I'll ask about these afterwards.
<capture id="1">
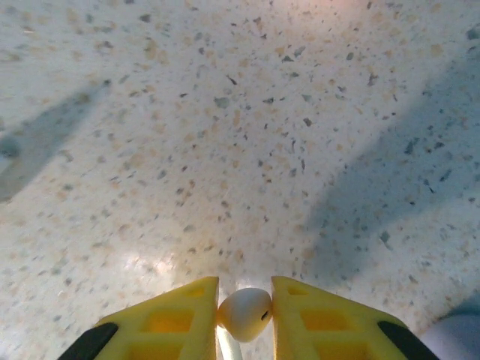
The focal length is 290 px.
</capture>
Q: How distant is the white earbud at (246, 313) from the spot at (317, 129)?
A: 60 millimetres
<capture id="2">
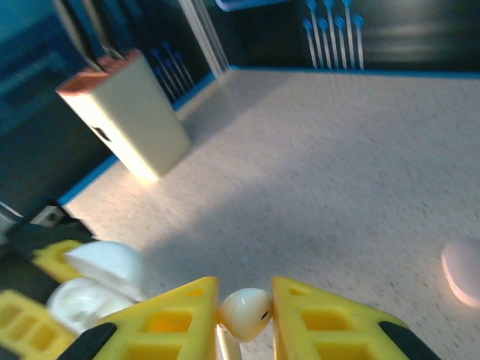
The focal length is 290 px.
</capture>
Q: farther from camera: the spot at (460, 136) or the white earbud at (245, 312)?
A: the spot at (460, 136)
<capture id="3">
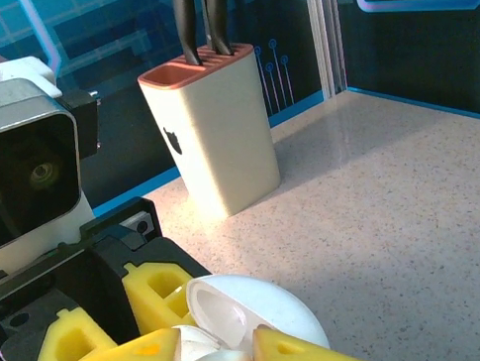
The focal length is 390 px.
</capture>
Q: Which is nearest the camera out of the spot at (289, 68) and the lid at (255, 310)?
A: the lid at (255, 310)
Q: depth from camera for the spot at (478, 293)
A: 353 millimetres
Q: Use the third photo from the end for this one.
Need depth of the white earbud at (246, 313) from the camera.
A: 84 millimetres
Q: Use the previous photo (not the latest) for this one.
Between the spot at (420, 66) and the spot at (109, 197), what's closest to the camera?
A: the spot at (420, 66)
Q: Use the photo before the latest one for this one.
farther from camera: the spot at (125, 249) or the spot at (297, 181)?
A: the spot at (297, 181)
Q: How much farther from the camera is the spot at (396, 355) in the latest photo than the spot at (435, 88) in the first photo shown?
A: 233 millimetres
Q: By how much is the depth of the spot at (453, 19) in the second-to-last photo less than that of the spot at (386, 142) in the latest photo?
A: 172 millimetres
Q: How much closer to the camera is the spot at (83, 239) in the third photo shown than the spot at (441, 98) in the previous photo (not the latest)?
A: 279 millimetres
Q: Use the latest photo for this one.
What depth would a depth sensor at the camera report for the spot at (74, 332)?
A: 112 millimetres
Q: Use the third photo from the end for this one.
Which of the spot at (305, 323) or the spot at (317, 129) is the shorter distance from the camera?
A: the spot at (305, 323)
